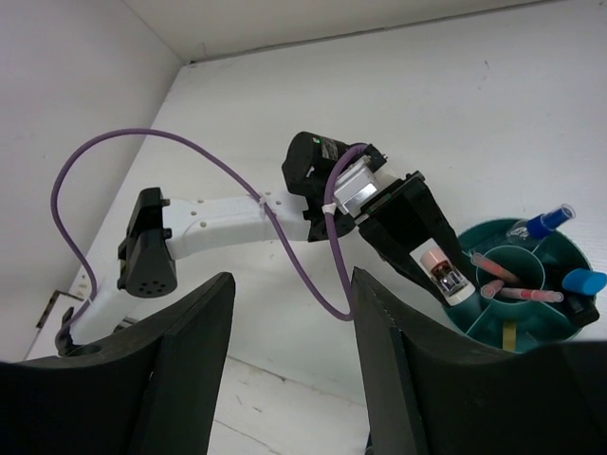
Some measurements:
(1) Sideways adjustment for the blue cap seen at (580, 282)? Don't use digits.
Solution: Twenty-six centimetres to the right
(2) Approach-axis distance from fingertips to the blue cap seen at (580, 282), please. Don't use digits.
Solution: Ten centimetres
